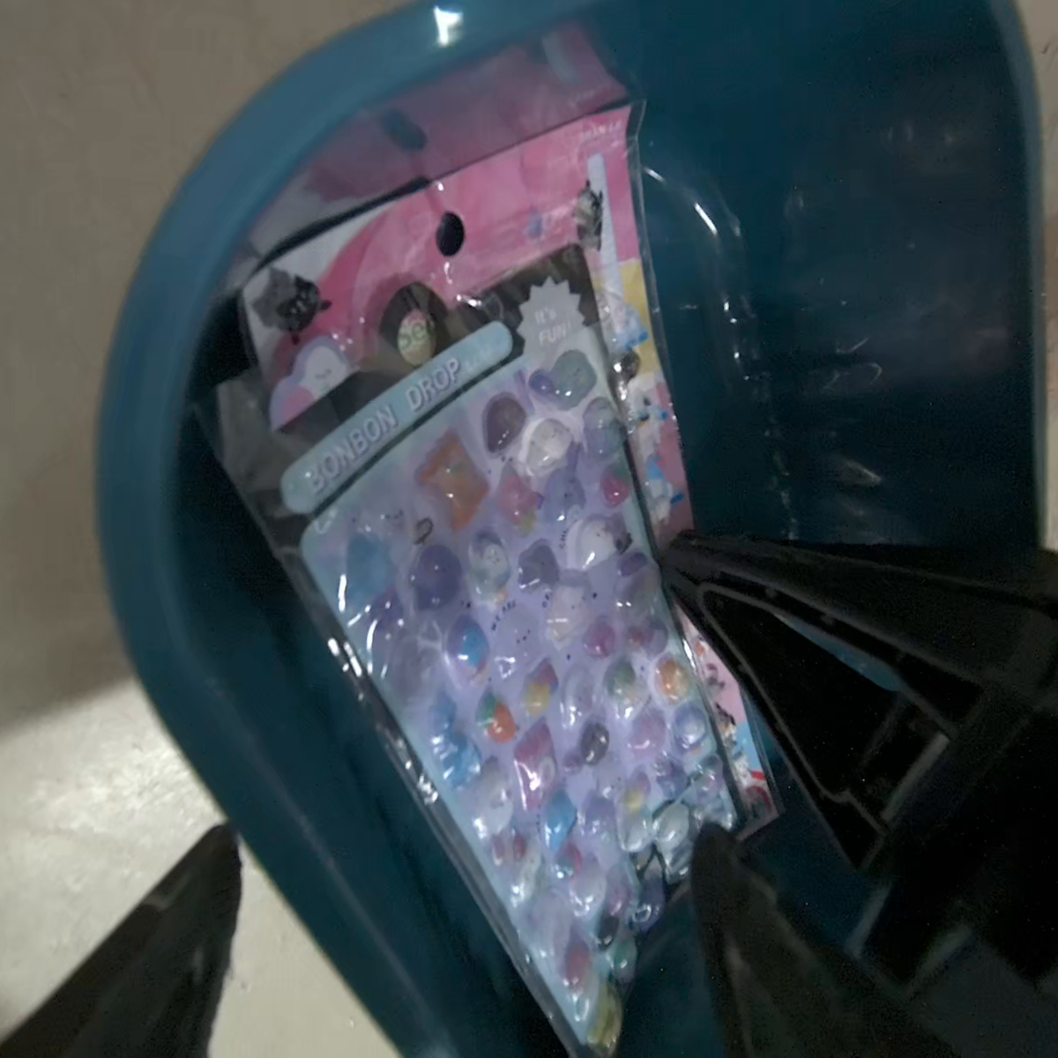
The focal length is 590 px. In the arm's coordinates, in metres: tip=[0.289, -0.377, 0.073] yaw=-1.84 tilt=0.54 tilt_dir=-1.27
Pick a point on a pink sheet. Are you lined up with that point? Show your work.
Pink sheet: at (477, 239)
Going straight down, the gripper lands at: (397, 739)
Error right in the picture ~ 0.021 m
Error up in the picture ~ 0.095 m
Picture right, in the arm's axes = (cos(yaw), sin(yaw)) = (cos(-1.84), sin(-1.84)) = (-0.266, -0.964)
Picture up, in the arm's axes = (-sin(yaw), cos(yaw)) = (0.964, -0.266)
Move = error right * picture right + error up * picture up = 0.021 * (-0.266, -0.964) + 0.095 * (0.964, -0.266) = (0.086, -0.046) m
Target = tip + move = (0.289, -0.377) + (0.086, -0.046) = (0.375, -0.423) m
Distance to move = sqrt(0.086**2 + (-0.046)**2) = 0.098 m
Lined up (within 0.02 m)? 0.098 >= 0.02, so no
